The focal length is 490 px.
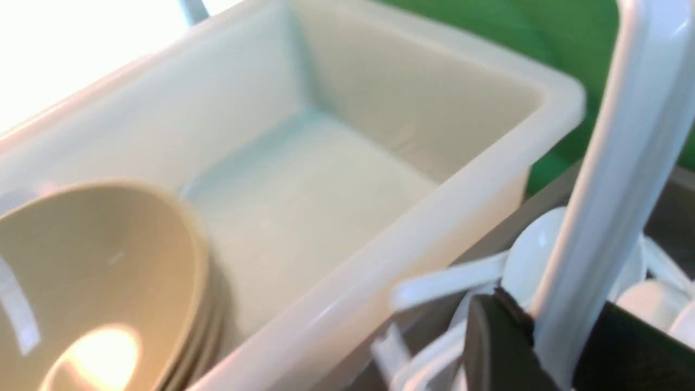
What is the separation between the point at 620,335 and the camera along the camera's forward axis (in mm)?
103

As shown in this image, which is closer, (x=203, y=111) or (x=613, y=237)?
(x=613, y=237)

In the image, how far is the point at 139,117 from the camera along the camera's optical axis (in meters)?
0.400

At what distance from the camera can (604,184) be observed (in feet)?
0.304

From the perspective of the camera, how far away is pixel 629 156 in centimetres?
8.9

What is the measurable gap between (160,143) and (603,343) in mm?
391

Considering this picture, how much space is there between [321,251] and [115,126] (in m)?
0.192

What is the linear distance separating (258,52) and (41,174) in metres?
0.200

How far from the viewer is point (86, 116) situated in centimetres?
38.1

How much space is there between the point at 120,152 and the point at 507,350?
389 millimetres

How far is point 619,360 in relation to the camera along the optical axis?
10.3 centimetres

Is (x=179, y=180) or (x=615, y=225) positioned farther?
(x=179, y=180)

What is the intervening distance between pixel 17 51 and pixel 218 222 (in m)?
0.261

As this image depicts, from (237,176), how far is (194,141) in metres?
0.051

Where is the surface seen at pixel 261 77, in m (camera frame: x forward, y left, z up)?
(0.449, 0.077, 0.114)

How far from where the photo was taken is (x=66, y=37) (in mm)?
487

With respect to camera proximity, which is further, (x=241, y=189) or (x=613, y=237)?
(x=241, y=189)

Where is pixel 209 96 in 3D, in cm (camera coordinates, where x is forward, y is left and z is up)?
(42.7, 11.8, 9.1)

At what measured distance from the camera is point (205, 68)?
410mm

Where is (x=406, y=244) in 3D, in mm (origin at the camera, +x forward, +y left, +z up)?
(232, -29, -20)

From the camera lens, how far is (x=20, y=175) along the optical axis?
1.222 feet
